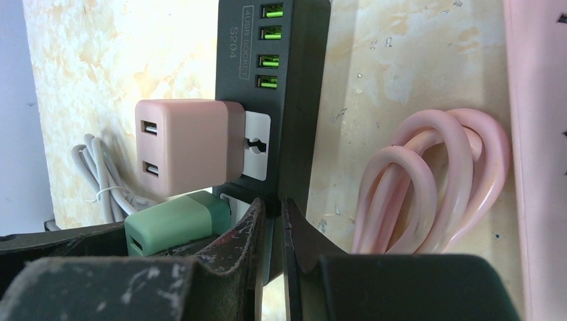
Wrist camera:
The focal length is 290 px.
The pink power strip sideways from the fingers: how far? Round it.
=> Right 7 cm.
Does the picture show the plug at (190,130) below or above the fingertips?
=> Above.
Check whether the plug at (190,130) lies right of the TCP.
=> No.
